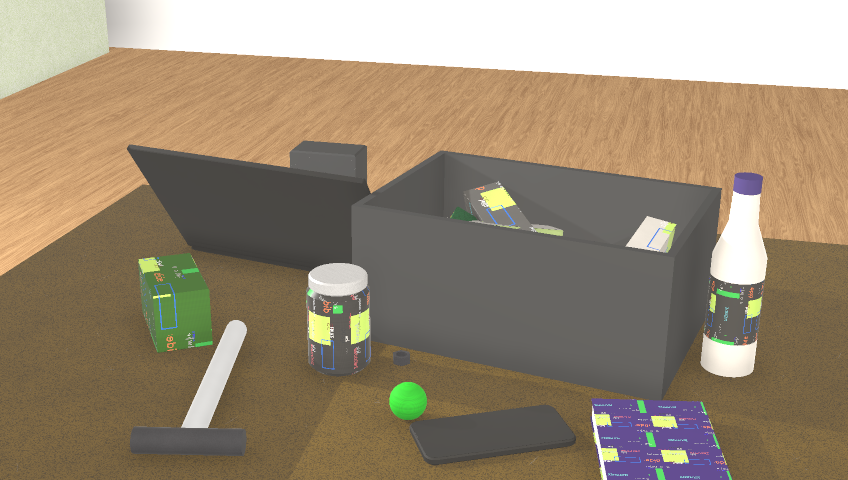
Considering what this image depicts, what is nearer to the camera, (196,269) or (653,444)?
(653,444)

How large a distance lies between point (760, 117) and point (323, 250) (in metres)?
3.888

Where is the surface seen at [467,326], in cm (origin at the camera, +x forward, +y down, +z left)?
(129.7, 10.0, -5.0)

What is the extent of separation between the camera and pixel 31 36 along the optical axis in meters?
5.418

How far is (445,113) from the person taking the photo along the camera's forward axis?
5010mm

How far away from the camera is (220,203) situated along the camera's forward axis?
1.504 meters

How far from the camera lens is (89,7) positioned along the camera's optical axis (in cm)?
597.6

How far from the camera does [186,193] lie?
151.5cm

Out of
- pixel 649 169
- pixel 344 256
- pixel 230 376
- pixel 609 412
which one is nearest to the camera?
pixel 609 412

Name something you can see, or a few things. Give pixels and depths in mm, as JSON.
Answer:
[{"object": "jar", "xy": [338, 319], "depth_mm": 1242}, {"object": "hammer", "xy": [200, 412], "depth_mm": 1144}]

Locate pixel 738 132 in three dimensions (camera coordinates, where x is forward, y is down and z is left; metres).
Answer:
(4.748, -0.456, -1.334)

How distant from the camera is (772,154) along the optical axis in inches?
174.75

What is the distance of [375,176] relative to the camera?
412.2cm

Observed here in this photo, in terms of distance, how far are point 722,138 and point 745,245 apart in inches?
140.31

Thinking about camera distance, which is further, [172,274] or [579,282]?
[172,274]

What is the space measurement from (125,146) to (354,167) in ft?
6.318

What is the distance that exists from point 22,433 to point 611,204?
2.483ft

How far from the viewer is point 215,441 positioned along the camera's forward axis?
43.30 inches
